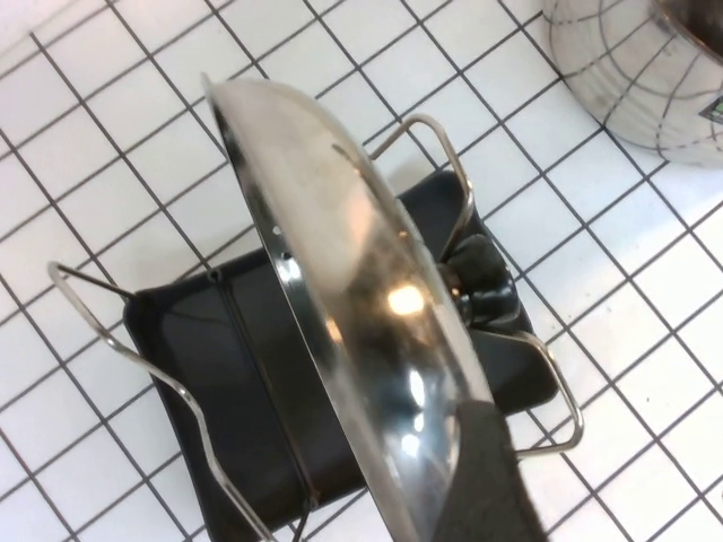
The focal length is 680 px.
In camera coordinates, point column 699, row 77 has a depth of 12.7in.
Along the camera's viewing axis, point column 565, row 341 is 16.8in out.
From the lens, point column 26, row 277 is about 16.8in away.
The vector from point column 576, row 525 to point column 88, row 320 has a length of 12.6in.
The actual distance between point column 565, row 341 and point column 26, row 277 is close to 13.3in.
